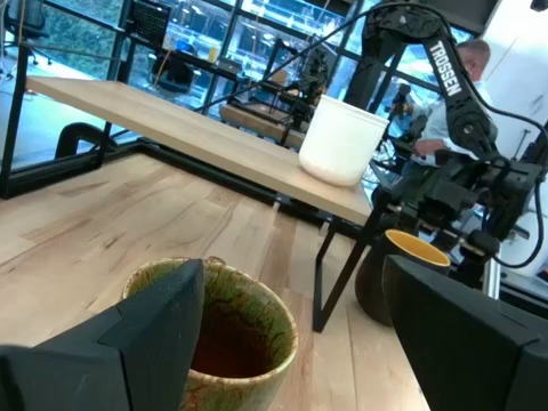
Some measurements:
**Question:** The surface at column 240, row 353 is how far from the camera? Roughly is fine.
**Answer:** It's 241 mm away.

**Question:** Range to the surface at column 518, row 167? Roughly is fine.
**Answer:** Around 546 mm.

**Question:** Which has the larger distance to the camera, the surface at column 61, row 222 or the surface at column 107, row 281?
**Answer:** The surface at column 61, row 222, I'd say.

**Question:** is the surface at column 82, row 248 further away than 560 mm from cam
(yes/no)
**Answer:** no

**Question:** What's the camera depth reading for the surface at column 333, row 352? Roughly is fine.
**Answer:** Its depth is about 400 mm.

**Question:** Find out if the surface at column 469, row 351 is farther than 30 mm from the camera
(yes/no)
**Answer:** yes

**Question:** How far is the surface at column 107, row 281 from the surface at column 469, row 351? Roughly is fine.
**Answer:** The distance is about 361 mm.

**Question:** Calculate the distance from the surface at column 518, row 167 to the surface at column 240, row 353. Roughly is fine.
**Answer:** Around 507 mm.

